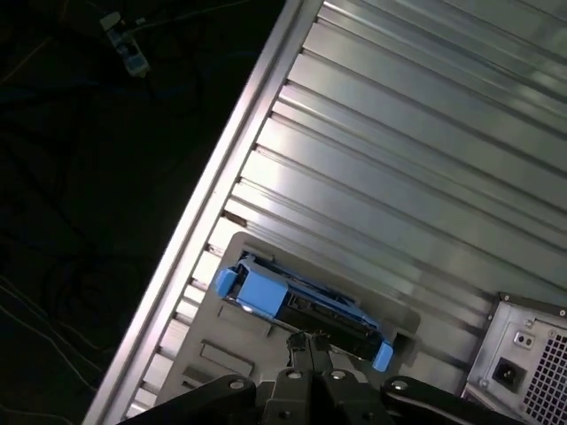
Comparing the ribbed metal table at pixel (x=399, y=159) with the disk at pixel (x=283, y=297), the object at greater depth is the ribbed metal table.
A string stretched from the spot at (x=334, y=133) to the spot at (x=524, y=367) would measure 0.290m.
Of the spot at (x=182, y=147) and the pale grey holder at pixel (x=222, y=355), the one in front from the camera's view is the pale grey holder at pixel (x=222, y=355).
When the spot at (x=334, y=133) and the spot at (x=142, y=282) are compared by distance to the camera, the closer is the spot at (x=334, y=133).
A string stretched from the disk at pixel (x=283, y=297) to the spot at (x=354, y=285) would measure 0.173m.
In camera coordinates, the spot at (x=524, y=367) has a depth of 0.319m.
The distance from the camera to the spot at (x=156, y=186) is 1.191m.
